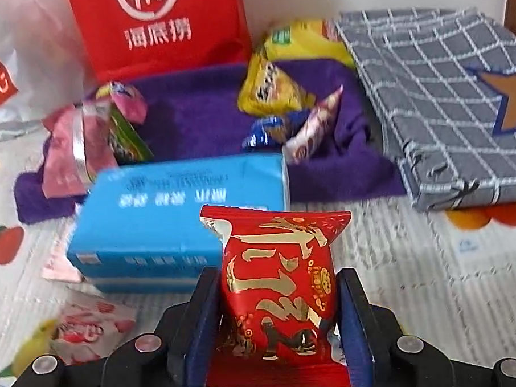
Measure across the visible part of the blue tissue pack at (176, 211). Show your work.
Physical size ≈ 9.5 cm
Edge pixels: (172, 161), (184, 291)
Apparent size = √((184 - 172)² + (291 - 161)²) = 131 px
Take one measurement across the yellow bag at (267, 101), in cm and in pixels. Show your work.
Physical size ≈ 5.6 cm
Edge pixels: (257, 116), (287, 75)
Apparent size = √((287 - 257)² + (116 - 75)²) = 51 px
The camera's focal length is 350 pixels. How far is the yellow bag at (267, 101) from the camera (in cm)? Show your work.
Depth = focal length × physical size / apparent size = 350 × 5.6 / 51 = 38.4 cm
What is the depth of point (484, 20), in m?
0.390
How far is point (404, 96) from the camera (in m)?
0.316
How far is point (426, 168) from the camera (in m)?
0.257
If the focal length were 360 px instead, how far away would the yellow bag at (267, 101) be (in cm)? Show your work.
Depth = focal length × physical size / apparent size = 360 × 5.6 / 51 = 39.5 cm
